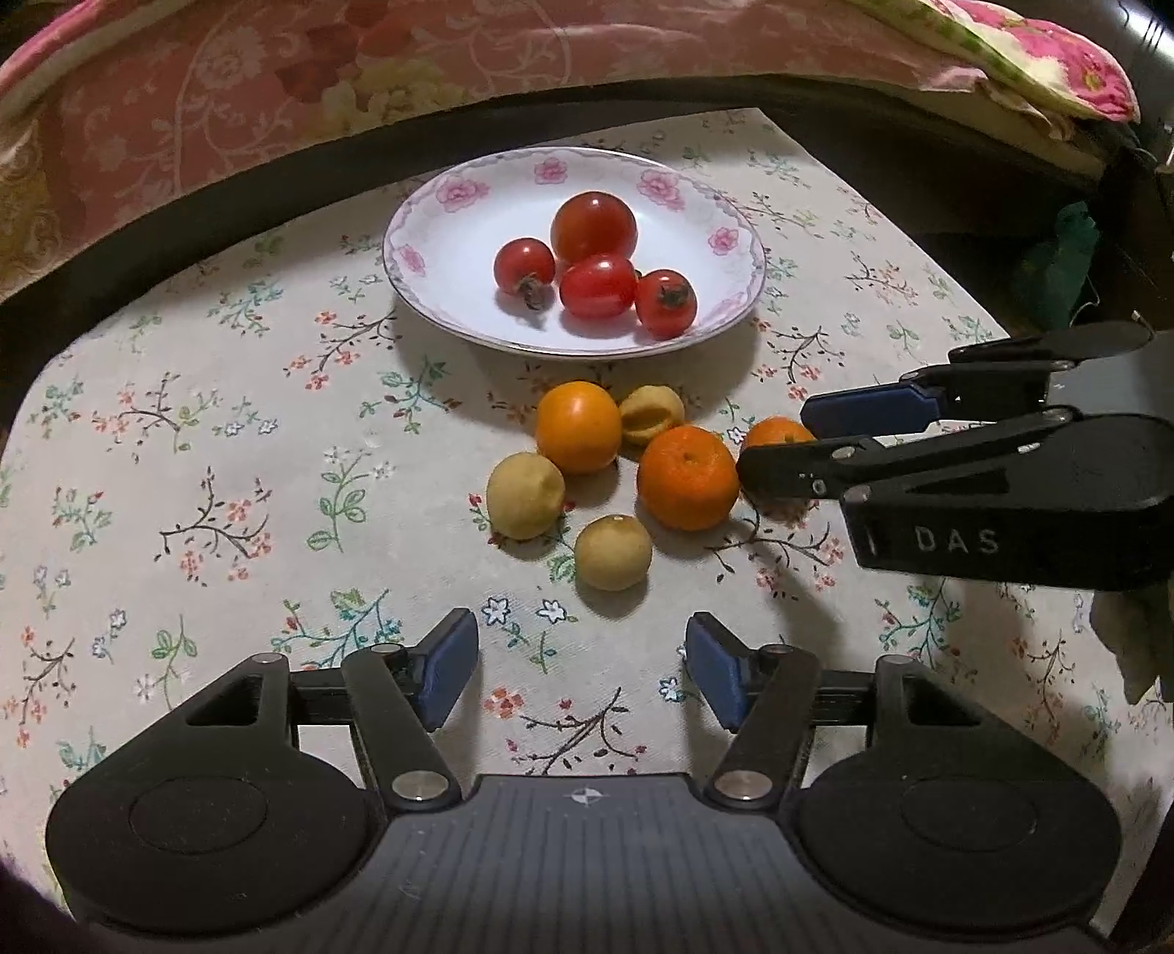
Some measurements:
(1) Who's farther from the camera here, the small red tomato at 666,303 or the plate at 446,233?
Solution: plate
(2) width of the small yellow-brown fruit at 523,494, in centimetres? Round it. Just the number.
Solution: 3
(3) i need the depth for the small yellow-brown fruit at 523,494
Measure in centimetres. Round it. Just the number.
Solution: 18
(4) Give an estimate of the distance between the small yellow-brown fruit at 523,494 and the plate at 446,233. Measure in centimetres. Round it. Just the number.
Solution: 17
